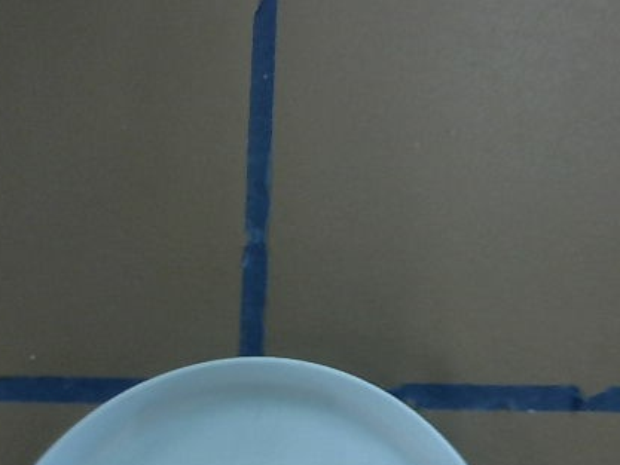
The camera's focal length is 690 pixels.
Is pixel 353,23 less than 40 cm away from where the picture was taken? Yes
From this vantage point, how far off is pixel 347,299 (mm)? Approximately 270 mm
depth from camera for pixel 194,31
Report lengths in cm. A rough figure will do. Approximately 30 cm
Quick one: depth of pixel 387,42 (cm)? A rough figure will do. Approximately 29 cm
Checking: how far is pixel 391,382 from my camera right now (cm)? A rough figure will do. Approximately 26 cm
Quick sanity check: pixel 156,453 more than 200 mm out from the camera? Yes
